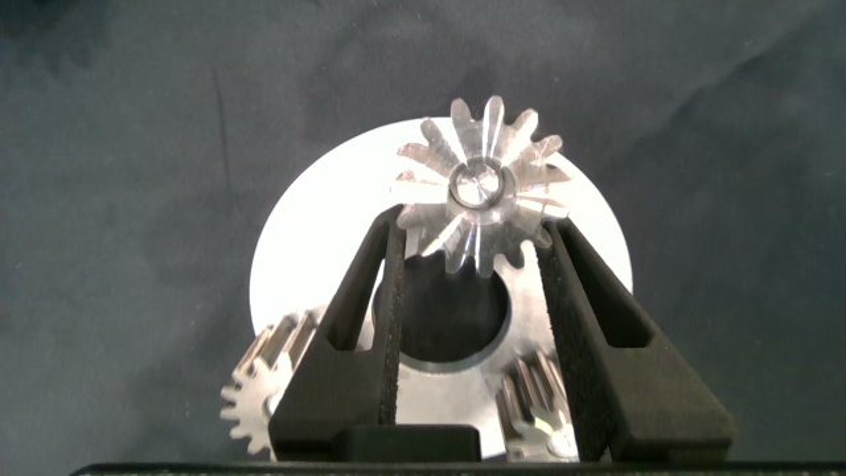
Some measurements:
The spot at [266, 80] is 0.0 cm above the table.
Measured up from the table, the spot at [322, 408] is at 9.2 cm.
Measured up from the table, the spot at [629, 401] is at 9.3 cm.
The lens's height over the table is 14.8 cm.
